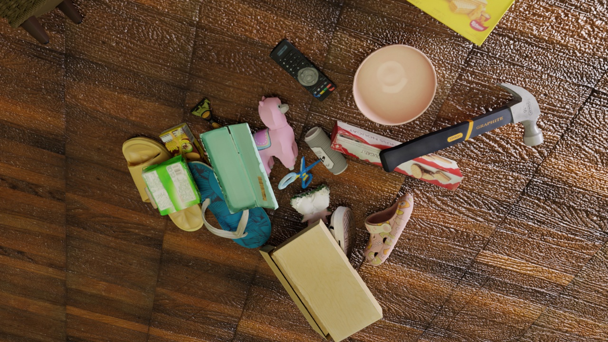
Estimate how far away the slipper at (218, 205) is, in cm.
99.2
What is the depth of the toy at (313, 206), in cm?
99.9
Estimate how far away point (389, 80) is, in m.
0.770
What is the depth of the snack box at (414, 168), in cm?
89.1
